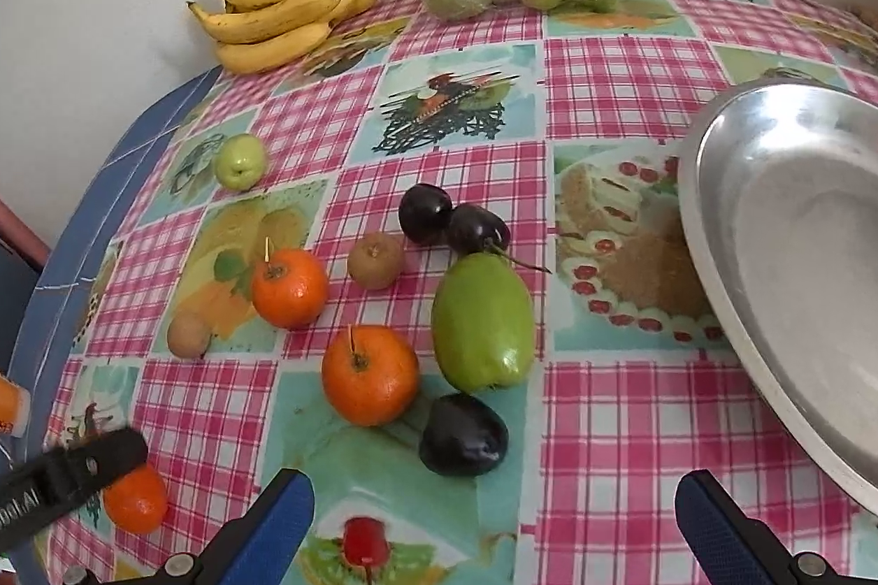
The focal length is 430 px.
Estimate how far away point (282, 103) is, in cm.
29.7
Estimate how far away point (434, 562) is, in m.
0.138
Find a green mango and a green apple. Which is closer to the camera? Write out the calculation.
Green mango: at (484, 326), depth: about 13.9 cm
Green apple: at (242, 159), depth: about 22.6 cm
Compare the depths: 13.9 < 22.6
Answer: green mango
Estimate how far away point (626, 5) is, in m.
0.269
